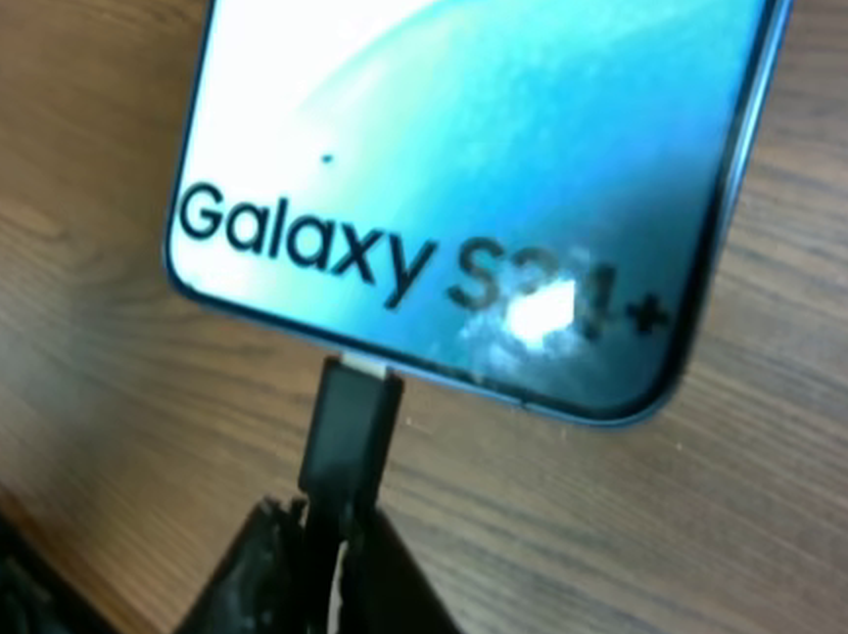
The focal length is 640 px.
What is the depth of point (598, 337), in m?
0.071
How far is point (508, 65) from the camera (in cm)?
7.5
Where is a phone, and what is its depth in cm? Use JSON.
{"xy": [471, 130], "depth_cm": 7.7}
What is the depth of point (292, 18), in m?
0.088
